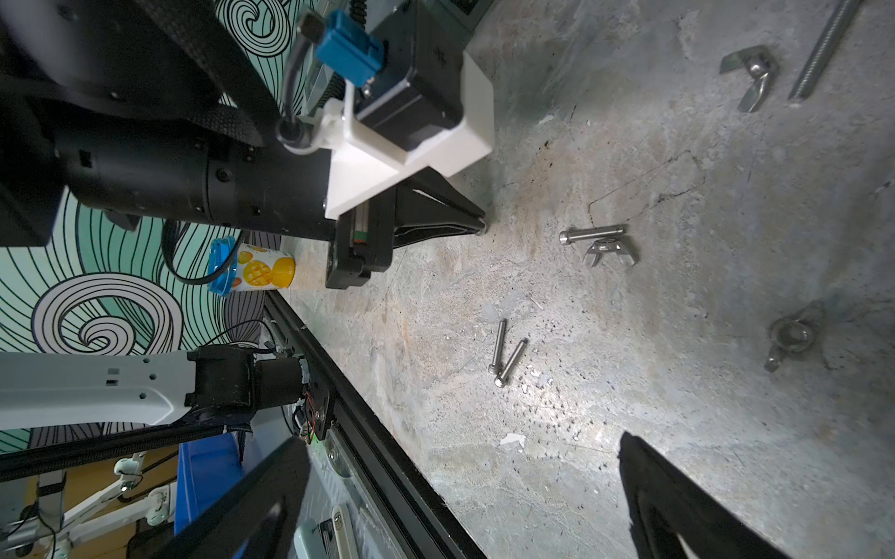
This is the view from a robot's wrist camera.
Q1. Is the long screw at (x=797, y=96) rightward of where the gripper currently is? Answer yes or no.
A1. Yes.

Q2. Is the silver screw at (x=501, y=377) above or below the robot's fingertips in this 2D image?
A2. Above.

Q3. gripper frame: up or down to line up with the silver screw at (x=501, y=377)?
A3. Down.

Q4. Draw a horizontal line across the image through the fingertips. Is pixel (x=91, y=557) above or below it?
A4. Below.

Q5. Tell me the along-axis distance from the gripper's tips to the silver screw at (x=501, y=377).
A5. 10.3 centimetres.

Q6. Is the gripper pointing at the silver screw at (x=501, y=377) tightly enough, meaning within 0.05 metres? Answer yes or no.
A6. No.

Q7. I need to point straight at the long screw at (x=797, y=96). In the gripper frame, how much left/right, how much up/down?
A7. Right 13.7 centimetres / up 9.2 centimetres.

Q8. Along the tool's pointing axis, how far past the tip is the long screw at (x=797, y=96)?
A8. 8.2 centimetres.

